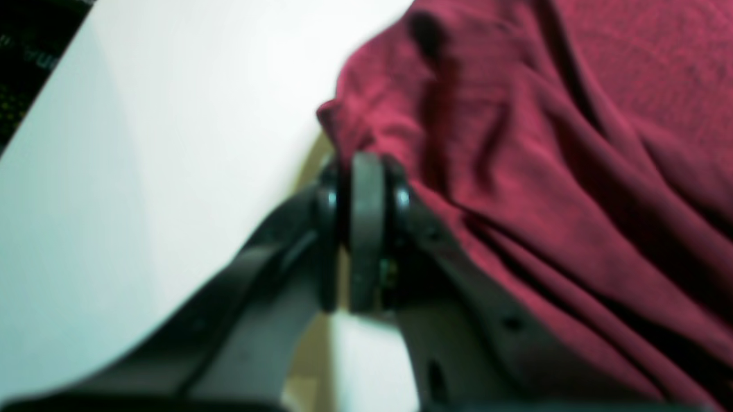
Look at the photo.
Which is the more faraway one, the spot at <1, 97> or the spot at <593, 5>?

The spot at <1, 97>

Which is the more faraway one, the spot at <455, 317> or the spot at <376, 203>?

The spot at <376, 203>

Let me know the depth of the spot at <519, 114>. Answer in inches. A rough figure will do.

About 6 in

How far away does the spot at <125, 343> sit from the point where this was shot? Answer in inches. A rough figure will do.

About 6 in

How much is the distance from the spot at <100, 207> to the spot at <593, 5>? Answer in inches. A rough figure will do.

About 9 in

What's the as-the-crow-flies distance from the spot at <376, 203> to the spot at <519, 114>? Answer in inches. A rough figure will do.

About 3 in

